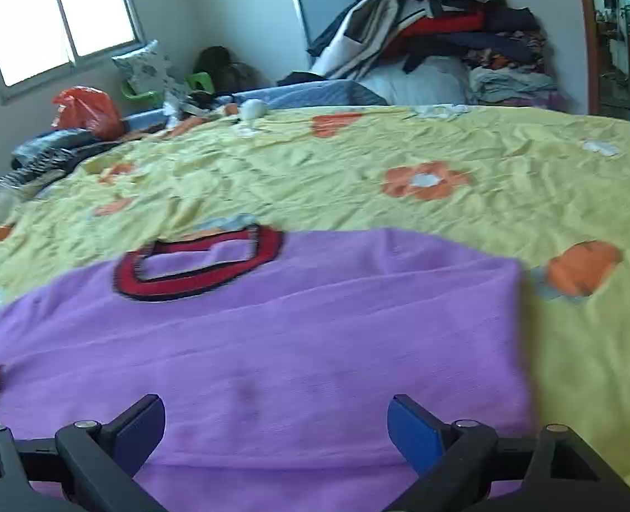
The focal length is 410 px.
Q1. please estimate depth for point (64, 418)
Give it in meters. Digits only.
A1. 0.23

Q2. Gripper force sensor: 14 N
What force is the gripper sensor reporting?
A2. 14 newtons

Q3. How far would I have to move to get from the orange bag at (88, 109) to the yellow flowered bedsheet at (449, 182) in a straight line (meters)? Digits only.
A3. 1.61

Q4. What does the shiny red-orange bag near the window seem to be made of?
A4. It seems to be made of thin plastic.

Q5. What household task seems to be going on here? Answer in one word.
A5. Folding

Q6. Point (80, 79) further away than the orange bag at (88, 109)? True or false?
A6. True.

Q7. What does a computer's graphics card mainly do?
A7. It processes and produces the images shown on a screen.

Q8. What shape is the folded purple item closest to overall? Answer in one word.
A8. Rectangle

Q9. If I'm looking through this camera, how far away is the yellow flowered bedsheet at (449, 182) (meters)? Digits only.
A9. 0.42

